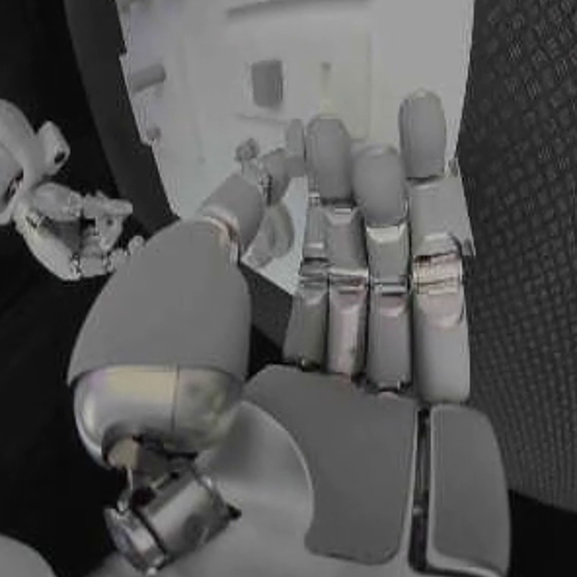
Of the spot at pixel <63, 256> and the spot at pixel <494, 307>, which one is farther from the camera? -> the spot at pixel <63, 256>
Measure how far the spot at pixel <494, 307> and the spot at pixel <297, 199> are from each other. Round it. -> 0.16 m
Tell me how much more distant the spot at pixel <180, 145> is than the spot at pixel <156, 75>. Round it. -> 0.06 m
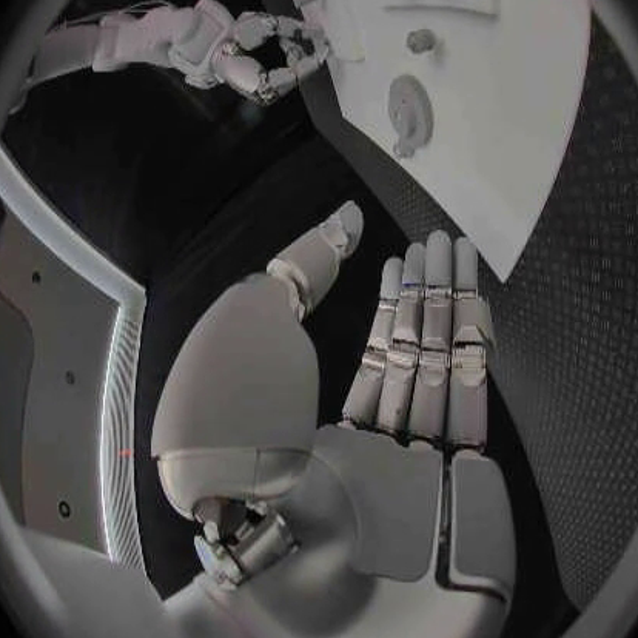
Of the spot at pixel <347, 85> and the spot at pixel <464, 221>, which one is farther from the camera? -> the spot at pixel <347, 85>
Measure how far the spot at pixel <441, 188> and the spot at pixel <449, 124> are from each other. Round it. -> 0.07 m
